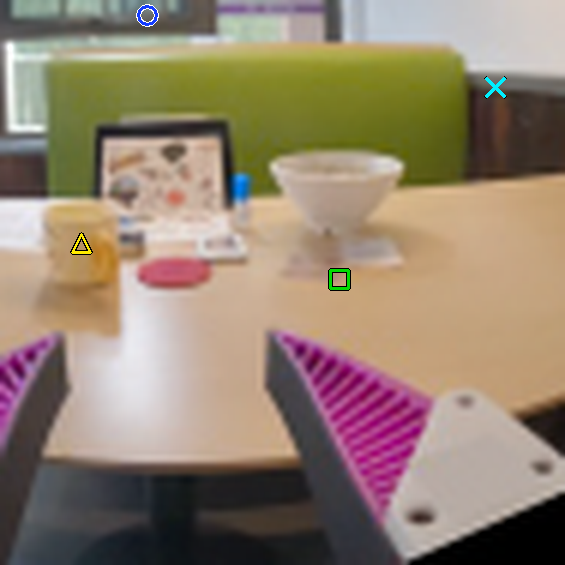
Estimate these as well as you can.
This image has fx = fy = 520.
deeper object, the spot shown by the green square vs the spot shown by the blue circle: spot shown by the blue circle
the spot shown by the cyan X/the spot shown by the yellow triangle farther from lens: spot shown by the cyan X
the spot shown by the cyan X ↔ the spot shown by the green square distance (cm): 114.3
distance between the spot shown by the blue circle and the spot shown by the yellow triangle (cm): 289.6
